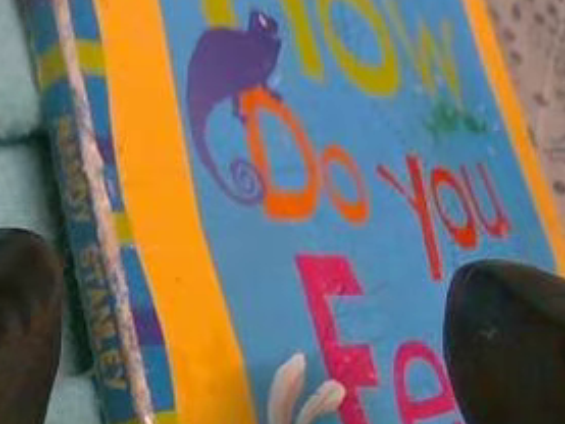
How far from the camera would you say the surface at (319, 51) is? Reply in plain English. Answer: From the viewpoint of this photo, the surface at (319, 51) is 0.178m away.
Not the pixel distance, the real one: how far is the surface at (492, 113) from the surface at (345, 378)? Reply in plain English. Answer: Straight-line distance, the surface at (492, 113) to the surface at (345, 378): 0.122m.
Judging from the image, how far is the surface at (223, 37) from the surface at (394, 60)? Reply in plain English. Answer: The distance from the surface at (223, 37) to the surface at (394, 60) is 0.065m.
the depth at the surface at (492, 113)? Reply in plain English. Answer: The range from the camera to the surface at (492, 113) is 0.241m.
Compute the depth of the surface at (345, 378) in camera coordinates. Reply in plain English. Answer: Seen from the camera, the surface at (345, 378) lies at a depth of 0.144m.
